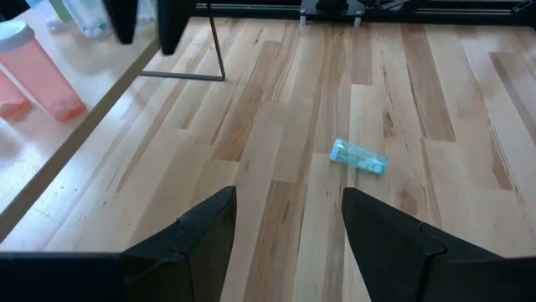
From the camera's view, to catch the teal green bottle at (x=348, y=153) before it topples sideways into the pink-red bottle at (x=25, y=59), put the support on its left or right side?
left

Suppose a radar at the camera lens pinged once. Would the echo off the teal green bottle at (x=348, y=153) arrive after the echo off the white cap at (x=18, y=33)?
yes

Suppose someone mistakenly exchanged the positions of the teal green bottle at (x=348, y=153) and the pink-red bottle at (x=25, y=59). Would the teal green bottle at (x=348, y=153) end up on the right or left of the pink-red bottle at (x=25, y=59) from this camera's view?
left

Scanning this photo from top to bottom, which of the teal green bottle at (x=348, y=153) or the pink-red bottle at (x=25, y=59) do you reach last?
the teal green bottle

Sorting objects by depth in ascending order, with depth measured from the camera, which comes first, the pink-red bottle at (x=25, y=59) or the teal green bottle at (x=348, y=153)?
the pink-red bottle

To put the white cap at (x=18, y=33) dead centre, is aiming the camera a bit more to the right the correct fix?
no

